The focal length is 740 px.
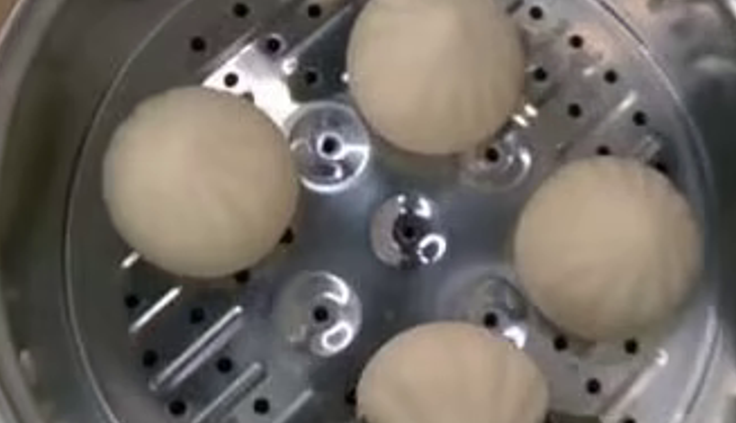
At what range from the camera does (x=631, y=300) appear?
27.7 cm

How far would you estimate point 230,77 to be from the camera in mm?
338

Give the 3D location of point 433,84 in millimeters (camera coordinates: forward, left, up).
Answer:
(294, -26, 49)

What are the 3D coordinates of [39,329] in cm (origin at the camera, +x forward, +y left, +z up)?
(27.8, 12.0, -4.4)

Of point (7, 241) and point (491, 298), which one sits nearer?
point (7, 241)

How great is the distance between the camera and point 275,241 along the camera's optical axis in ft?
1.01

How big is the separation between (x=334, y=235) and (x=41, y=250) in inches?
4.51

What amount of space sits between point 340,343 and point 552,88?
147mm

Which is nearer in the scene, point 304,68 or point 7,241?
point 7,241

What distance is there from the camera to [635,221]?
27.4 cm

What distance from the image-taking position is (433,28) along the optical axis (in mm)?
292

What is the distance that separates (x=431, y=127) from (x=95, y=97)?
14.3 cm

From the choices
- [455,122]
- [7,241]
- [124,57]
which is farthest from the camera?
[124,57]

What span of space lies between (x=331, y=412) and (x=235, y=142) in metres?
0.12

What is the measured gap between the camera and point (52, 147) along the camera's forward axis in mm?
305

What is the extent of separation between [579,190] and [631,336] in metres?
0.07

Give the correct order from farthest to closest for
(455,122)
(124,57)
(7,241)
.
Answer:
1. (124,57)
2. (455,122)
3. (7,241)

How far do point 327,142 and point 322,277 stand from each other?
0.06 meters

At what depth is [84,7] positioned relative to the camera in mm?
288

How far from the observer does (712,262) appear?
0.31 metres

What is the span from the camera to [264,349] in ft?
1.01

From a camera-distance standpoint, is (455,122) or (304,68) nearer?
(455,122)

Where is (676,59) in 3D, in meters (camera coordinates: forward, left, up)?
(0.317, -0.134, 0.066)
